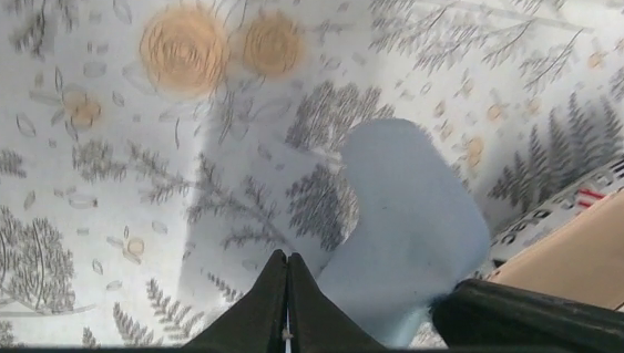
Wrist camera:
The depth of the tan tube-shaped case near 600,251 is 32.9 cm.
